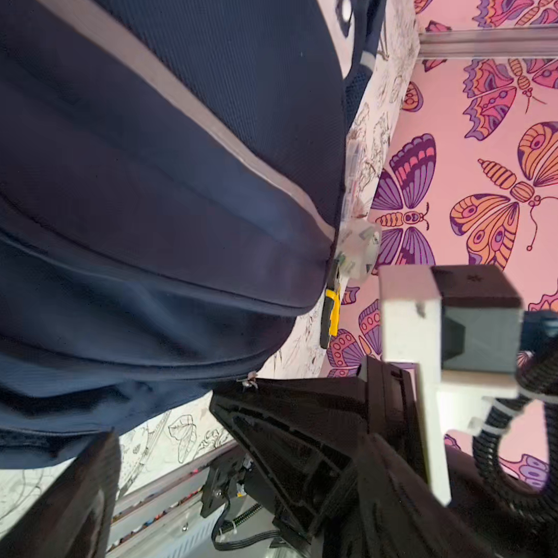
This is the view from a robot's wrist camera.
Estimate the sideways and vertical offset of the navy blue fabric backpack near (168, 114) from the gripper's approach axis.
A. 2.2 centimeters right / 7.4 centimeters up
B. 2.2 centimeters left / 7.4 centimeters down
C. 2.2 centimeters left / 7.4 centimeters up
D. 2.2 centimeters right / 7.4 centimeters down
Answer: C.
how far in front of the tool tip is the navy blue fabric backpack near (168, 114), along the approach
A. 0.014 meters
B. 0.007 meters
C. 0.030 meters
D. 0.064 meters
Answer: D.
